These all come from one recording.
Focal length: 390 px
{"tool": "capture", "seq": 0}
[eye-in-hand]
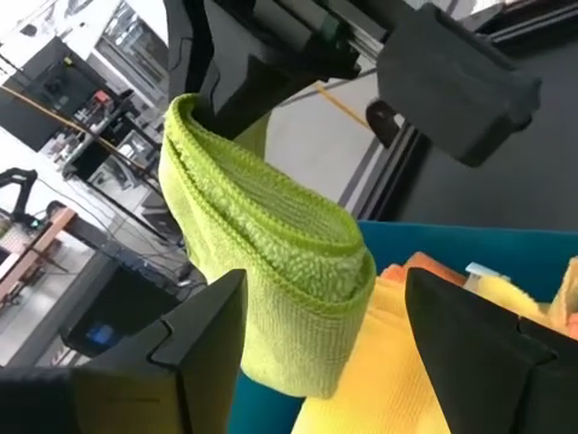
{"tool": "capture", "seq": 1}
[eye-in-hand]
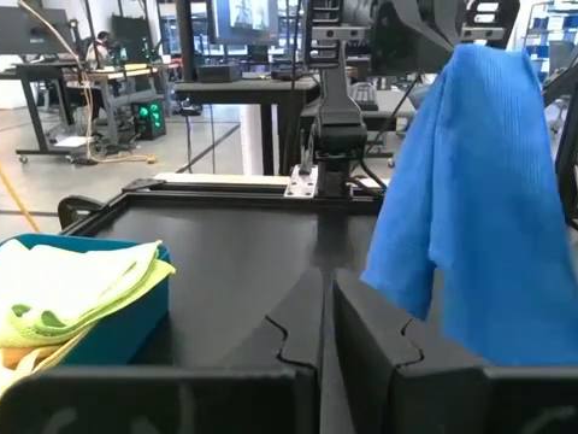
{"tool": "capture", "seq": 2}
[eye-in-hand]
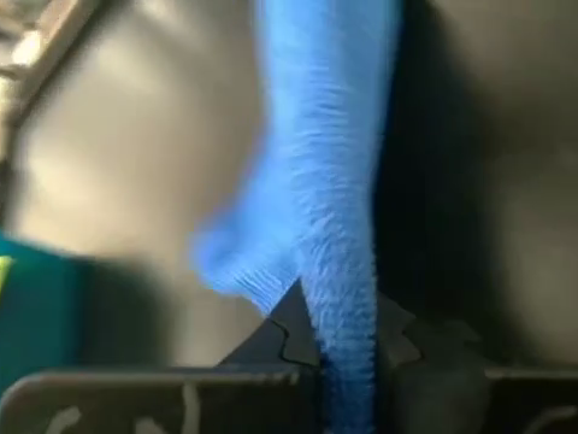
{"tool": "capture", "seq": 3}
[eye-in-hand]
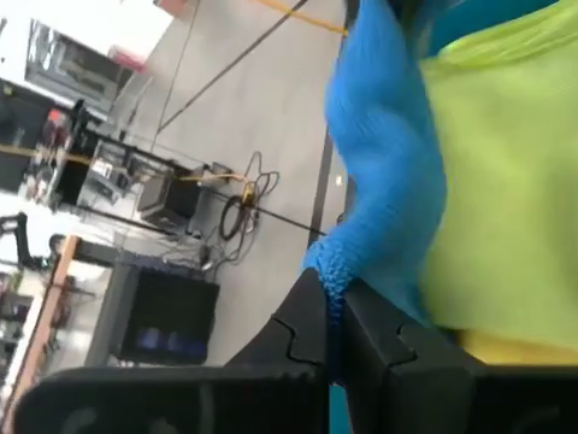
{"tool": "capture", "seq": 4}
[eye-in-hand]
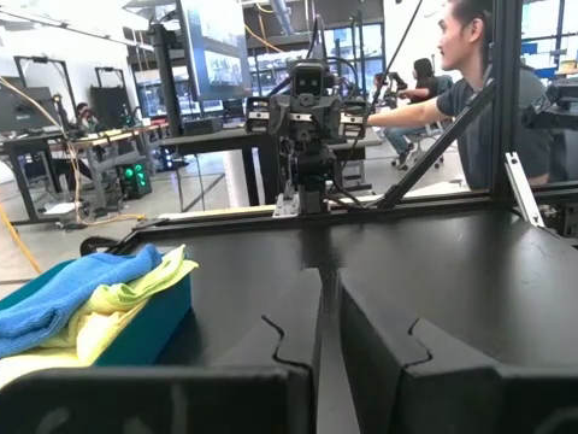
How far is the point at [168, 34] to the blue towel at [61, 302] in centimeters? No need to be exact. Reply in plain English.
Around 111 centimetres.
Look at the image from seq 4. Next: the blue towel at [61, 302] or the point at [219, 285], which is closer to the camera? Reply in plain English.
The blue towel at [61, 302] is nearer the lens.
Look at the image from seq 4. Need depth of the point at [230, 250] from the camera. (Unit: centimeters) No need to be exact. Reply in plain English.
About 69 centimetres.
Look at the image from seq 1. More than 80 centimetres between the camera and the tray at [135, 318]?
No
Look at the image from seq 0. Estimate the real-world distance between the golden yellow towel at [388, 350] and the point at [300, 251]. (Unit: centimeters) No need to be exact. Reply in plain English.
It comes to 10 centimetres.
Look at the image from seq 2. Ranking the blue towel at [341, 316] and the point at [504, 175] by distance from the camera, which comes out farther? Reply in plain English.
The point at [504, 175] is deeper.
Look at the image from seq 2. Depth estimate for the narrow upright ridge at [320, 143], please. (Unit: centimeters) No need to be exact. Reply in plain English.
Its depth is about 10 centimetres.
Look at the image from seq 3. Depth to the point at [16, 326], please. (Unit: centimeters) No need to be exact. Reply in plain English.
Its depth is about 281 centimetres.
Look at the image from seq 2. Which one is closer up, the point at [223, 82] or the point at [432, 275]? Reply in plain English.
That's the point at [432, 275].
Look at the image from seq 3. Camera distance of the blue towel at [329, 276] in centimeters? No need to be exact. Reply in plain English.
The camera is 10 centimetres from the blue towel at [329, 276].
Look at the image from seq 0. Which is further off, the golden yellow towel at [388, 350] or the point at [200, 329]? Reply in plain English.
Farther: the golden yellow towel at [388, 350]
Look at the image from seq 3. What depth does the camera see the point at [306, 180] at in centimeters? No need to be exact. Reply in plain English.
Maybe 205 centimetres.
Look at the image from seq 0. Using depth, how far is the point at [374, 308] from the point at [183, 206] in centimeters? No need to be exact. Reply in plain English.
Close to 11 centimetres.
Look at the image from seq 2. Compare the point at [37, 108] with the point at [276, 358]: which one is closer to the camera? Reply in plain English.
The point at [276, 358] is the nearer one.
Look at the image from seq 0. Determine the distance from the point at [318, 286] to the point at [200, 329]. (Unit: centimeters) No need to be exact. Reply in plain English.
They're about 5 centimetres apart.
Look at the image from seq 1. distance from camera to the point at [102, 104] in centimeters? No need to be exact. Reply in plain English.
436 centimetres, roughly.
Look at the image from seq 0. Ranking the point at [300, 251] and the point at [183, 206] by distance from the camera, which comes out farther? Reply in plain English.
Probably the point at [183, 206].
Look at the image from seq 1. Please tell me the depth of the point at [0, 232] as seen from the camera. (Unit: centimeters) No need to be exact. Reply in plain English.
254 centimetres.
